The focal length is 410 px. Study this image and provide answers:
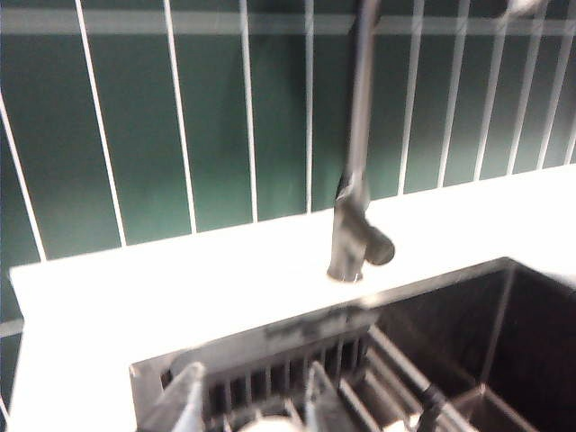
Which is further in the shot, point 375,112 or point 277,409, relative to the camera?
point 375,112

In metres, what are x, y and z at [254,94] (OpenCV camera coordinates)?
(-0.046, -0.137, 0.455)

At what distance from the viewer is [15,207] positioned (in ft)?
1.284

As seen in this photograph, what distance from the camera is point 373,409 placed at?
0.422 meters

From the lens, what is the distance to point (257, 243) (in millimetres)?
519

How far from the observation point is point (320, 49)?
0.472m

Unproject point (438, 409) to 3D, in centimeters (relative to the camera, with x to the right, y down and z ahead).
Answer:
(11.9, 16.1, 34.2)

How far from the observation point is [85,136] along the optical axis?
15.61 inches

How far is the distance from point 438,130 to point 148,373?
48.7cm

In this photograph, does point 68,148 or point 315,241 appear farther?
point 315,241

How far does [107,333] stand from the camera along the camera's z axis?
407 millimetres

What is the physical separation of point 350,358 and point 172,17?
386mm

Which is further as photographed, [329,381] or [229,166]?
[229,166]

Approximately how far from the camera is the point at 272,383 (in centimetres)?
39.8

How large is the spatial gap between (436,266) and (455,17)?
329 mm

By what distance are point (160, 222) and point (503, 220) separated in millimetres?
550

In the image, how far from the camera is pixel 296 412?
1.319ft

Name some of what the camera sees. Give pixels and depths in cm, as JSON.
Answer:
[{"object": "faucet", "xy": [361, 179], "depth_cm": 45.5}]
